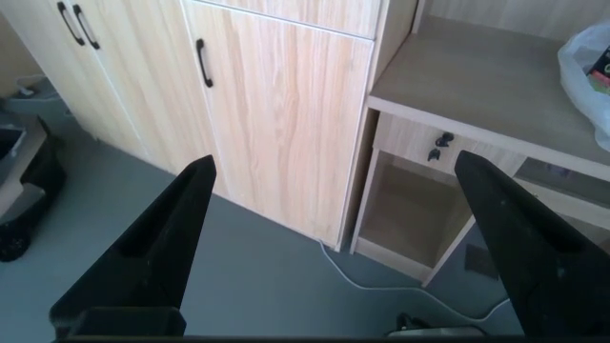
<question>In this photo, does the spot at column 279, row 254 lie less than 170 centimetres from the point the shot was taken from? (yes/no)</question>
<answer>yes</answer>
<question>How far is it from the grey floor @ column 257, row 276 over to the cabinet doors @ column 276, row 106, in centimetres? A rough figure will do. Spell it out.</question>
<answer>sixty-three centimetres</answer>
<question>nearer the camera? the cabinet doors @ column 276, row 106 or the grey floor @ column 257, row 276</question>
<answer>the cabinet doors</answer>
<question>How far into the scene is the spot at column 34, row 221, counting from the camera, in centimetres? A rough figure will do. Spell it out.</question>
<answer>one hundred twenty-four centimetres</answer>
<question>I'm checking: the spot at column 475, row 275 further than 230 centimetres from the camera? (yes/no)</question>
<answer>no</answer>
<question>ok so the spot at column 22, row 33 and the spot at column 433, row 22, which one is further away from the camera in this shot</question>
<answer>the spot at column 22, row 33</answer>
